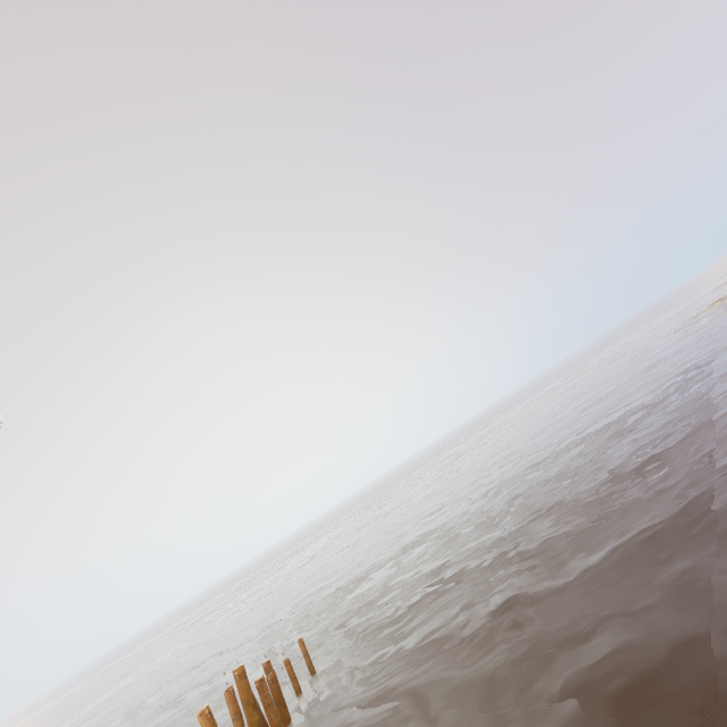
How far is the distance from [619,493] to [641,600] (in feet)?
20.3

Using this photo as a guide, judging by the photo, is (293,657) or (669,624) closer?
(669,624)

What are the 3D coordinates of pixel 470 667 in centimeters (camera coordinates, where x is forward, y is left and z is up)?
(876, -259, -732)

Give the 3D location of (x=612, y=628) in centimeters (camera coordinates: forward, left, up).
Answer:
(724, -497, -528)

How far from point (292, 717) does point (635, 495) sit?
13.3 meters

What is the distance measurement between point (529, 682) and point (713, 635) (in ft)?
11.0

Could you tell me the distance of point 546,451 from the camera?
26250 millimetres

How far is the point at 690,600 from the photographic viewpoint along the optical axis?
6.77 m

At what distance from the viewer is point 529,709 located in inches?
261

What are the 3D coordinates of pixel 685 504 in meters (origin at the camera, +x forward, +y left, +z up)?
(9.72, -8.61, -3.78)

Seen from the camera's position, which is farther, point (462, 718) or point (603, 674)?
point (462, 718)

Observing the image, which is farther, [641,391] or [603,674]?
[641,391]

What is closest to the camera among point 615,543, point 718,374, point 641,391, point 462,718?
point 462,718

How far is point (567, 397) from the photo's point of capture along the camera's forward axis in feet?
171

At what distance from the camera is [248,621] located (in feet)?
115

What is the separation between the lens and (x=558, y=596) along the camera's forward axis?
30.5 ft

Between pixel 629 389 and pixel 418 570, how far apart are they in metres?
23.5

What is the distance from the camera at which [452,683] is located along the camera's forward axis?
8609 mm

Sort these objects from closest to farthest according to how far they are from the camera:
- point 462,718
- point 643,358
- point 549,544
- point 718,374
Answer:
point 462,718 → point 549,544 → point 718,374 → point 643,358

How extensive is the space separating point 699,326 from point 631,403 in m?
24.1

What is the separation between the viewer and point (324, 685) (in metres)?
12.6

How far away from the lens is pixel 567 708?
6.21 metres

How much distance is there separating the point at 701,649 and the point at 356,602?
17075 mm
